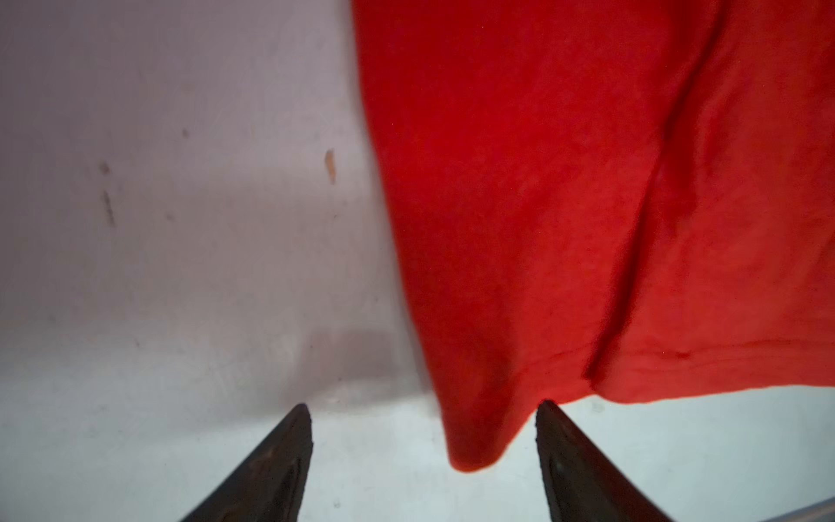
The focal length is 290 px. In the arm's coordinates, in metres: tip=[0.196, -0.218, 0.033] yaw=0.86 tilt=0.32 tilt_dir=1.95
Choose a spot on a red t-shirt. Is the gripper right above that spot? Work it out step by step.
Red t-shirt: pixel (604, 145)
Going straight down, the gripper lands at: (406, 381)
Offset right in the picture ≈ 0.069 m
Offset up in the picture ≈ 0.084 m
Picture right, in the arm's axes = (cos(yaw), sin(yaw)) = (cos(0.86), sin(0.86)) = (0.652, 0.758)
Picture up, in the arm's axes = (-sin(yaw), cos(yaw)) = (-0.758, 0.652)
Move = offset right · picture right + offset up · picture up = 0.069 · (0.652, 0.758) + 0.084 · (-0.758, 0.652) = (-0.019, 0.107) m
Target = tip + move = (0.196, -0.218) + (-0.019, 0.107) = (0.177, -0.111) m
Length of the move = √((-0.019)² + 0.107²) = 0.109 m
Lined up (within 0.02 m)? 0.109 ≥ 0.02, so no
